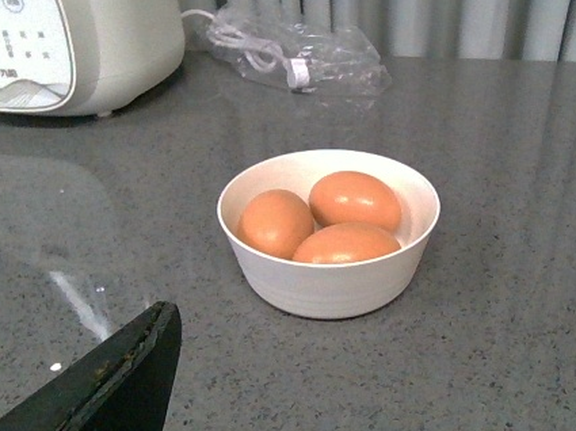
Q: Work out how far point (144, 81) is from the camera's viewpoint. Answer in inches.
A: ~20.8 in
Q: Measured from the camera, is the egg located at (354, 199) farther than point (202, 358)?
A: yes
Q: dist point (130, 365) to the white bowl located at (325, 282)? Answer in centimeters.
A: ~17.2 cm
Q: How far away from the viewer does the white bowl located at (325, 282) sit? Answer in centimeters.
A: ~25.1 cm
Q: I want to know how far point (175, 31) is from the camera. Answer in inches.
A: ~22.5 in
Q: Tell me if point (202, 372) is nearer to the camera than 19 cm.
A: no
